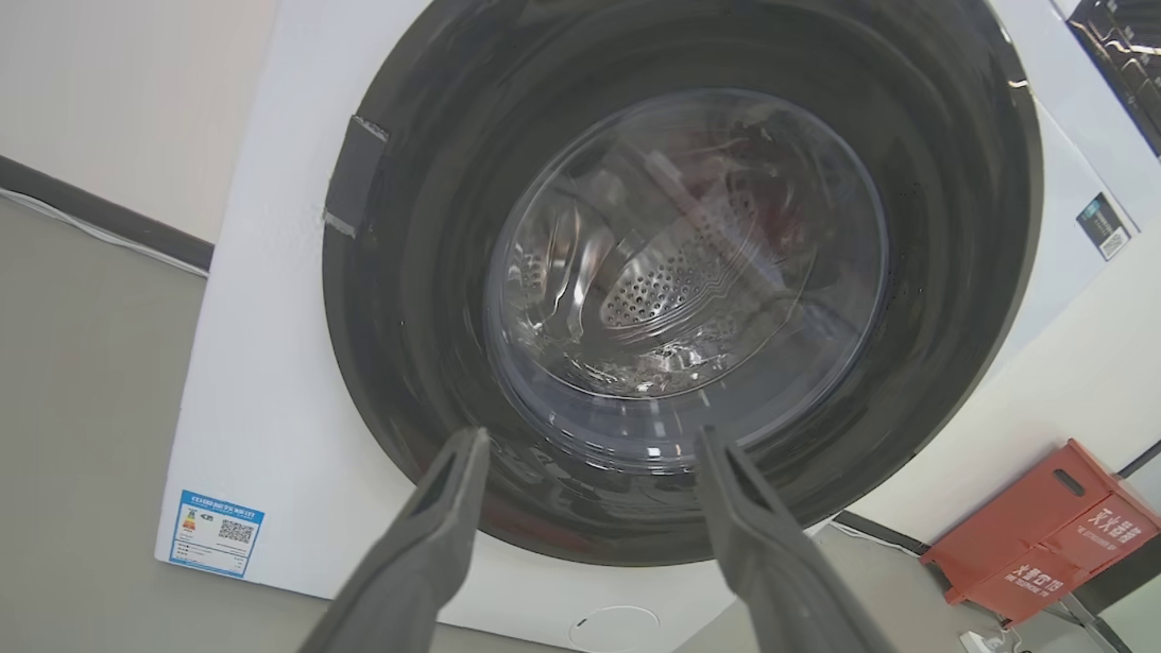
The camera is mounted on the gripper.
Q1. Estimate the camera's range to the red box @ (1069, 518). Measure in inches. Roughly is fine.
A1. Close to 41 in.

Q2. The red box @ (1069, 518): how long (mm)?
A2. Maybe 406 mm.

